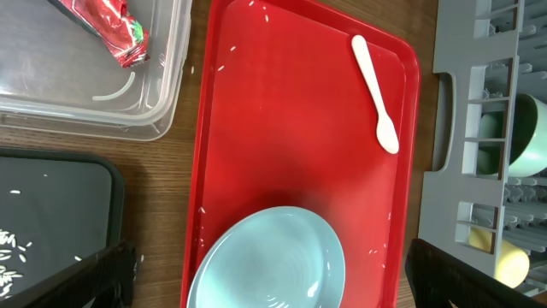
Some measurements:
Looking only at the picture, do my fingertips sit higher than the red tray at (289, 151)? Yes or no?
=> No.
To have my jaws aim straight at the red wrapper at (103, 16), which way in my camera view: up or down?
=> up
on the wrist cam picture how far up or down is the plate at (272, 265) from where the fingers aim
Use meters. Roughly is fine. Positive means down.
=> 0.17
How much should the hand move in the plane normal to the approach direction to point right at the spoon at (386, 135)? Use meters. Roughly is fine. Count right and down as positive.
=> [0.15, 0.07]
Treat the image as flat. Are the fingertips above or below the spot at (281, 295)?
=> Above.
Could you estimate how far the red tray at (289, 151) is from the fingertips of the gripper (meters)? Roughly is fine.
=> 0.22
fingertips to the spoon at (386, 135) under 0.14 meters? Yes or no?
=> No.
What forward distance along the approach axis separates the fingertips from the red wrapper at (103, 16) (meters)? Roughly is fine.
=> 0.16
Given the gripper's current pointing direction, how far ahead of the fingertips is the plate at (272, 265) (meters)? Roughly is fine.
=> 0.15
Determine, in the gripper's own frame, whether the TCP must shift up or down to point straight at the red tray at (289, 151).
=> down
